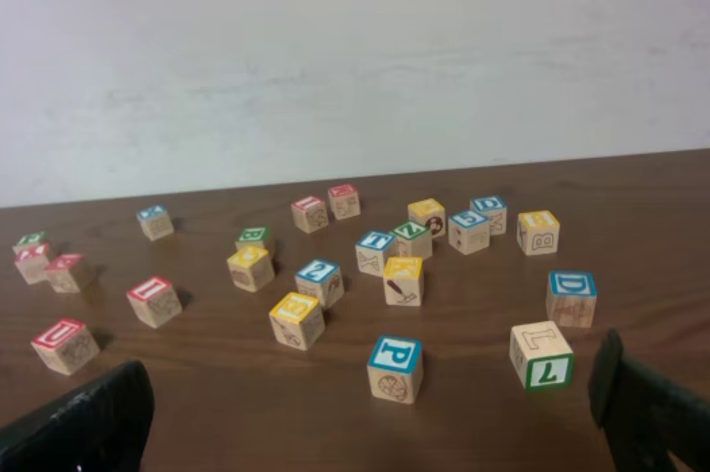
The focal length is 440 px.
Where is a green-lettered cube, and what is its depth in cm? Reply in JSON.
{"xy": [541, 355], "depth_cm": 27.2}
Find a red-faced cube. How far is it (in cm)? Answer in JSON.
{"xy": [154, 302], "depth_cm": 38.1}
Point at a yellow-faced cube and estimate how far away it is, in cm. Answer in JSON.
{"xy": [296, 314], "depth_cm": 33.5}
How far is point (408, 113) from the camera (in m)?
0.582
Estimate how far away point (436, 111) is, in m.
0.577
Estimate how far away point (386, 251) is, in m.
0.402
